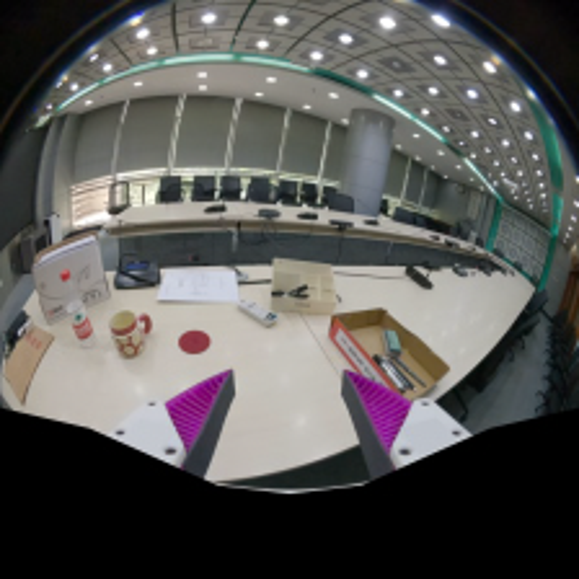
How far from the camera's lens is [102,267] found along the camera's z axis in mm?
557

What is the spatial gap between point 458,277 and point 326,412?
5.654ft

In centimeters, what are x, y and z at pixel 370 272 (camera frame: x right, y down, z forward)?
(43.6, -8.5, 117.9)

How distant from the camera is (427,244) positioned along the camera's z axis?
2.76 metres

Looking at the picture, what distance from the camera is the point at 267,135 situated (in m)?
4.57

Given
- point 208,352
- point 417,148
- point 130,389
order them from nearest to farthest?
point 130,389 → point 208,352 → point 417,148

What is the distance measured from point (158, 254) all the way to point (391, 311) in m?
2.39

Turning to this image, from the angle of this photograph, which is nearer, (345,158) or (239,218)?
(239,218)

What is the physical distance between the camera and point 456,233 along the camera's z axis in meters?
6.83

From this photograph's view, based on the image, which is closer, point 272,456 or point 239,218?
point 272,456

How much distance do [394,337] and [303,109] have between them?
5881mm

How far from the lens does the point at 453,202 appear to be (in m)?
7.17

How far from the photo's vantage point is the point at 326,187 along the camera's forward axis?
592.3 cm

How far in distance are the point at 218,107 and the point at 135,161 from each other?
220.0 centimetres

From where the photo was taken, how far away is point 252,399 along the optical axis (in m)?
0.44

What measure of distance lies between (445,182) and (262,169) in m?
8.05

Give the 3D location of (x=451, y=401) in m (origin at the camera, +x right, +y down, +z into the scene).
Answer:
(1.469, 1.043, 1.456)

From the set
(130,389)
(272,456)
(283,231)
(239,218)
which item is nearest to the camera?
(272,456)

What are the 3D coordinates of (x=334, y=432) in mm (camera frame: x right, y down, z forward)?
(89, 295, 385)

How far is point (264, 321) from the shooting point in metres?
0.66

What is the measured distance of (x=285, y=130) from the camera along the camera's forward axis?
15.376ft

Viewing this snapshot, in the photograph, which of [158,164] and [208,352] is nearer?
[208,352]

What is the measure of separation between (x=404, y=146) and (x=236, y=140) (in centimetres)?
489.9
